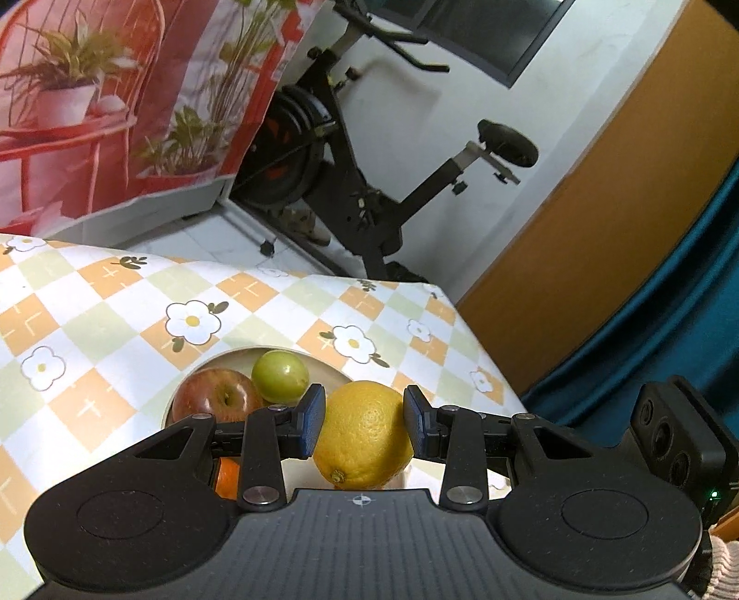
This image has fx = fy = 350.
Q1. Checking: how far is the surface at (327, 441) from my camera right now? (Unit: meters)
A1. 0.144 meters

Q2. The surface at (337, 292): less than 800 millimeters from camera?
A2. yes

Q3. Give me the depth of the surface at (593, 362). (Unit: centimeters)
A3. 74.7 centimeters

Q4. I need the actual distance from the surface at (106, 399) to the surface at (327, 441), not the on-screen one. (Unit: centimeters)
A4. 19.2 centimeters

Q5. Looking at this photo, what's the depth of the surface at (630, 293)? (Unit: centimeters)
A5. 64.4 centimeters

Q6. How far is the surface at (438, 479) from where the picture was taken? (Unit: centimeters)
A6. 31.2 centimeters

